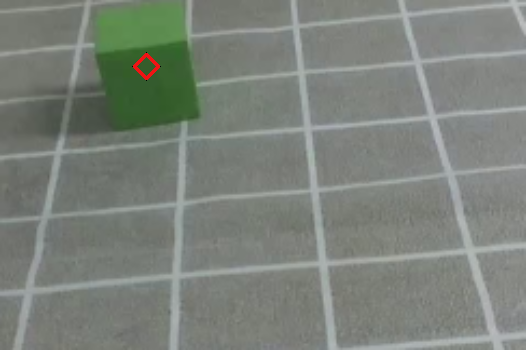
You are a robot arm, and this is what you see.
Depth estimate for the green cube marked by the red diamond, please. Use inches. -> 15
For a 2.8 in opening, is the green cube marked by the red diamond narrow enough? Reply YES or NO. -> YES
